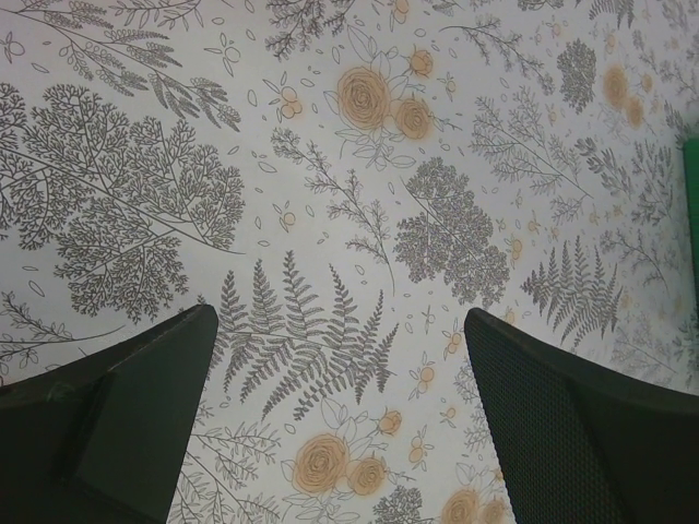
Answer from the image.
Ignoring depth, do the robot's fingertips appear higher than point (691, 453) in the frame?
yes
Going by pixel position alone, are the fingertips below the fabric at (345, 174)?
yes
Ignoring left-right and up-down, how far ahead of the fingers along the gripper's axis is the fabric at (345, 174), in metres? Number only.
0.135
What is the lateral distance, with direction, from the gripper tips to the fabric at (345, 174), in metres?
right by 0.003
